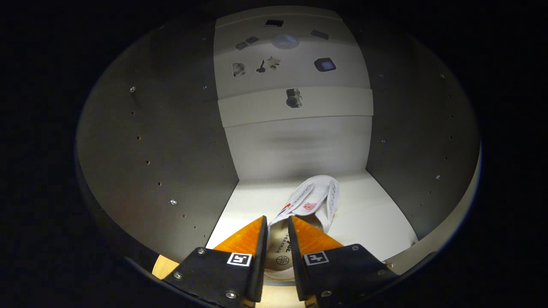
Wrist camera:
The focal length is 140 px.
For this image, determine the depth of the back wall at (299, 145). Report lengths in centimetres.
Roughly 29.1 cm
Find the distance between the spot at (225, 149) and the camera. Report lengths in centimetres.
Roughly 29.1 cm
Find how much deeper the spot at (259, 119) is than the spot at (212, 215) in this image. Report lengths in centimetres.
Roughly 6.4 cm
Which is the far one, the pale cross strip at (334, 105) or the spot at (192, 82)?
The pale cross strip at (334, 105)
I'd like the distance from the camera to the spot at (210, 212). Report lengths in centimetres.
Roughly 20.6 cm
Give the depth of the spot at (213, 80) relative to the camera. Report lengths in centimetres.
Roughly 23.3 cm
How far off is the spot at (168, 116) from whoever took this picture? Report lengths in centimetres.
Roughly 13.3 cm
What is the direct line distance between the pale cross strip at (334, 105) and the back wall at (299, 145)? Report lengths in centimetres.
Roughly 12.1 cm
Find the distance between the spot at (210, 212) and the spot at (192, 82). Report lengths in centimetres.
Roughly 26.0 cm
